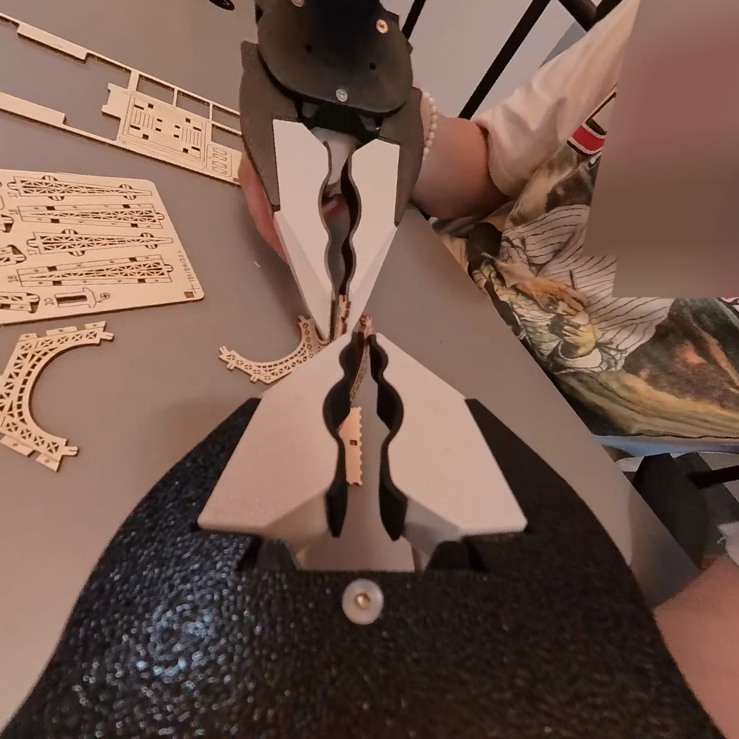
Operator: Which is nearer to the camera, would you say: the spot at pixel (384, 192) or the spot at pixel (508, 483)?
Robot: The spot at pixel (508, 483)
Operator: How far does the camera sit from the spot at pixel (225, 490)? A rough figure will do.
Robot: 70 mm
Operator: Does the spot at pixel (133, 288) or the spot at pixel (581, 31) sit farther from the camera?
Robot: The spot at pixel (581, 31)
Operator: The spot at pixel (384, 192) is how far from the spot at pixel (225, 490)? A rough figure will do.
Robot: 157 mm
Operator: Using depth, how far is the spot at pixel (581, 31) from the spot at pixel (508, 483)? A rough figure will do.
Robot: 2014 mm
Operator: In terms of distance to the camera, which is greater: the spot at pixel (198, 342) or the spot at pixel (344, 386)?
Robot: The spot at pixel (198, 342)
